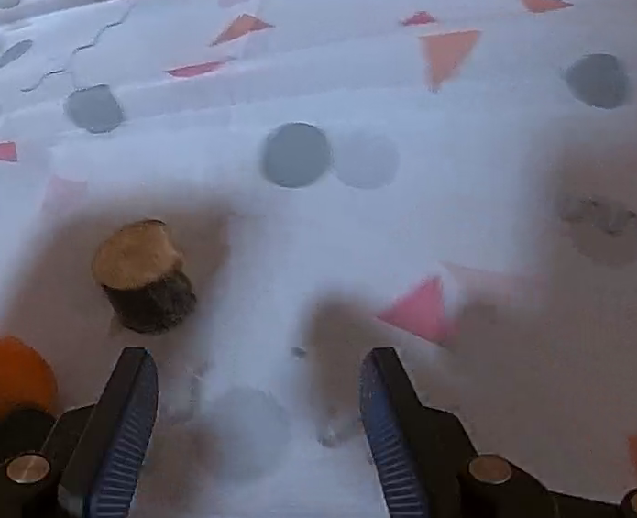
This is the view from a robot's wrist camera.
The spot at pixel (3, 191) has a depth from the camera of 9.4 inches.
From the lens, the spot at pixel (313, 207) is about 8.6 inches away.
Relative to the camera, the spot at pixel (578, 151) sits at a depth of 8.4 inches.
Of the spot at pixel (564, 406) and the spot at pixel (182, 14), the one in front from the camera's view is the spot at pixel (564, 406).
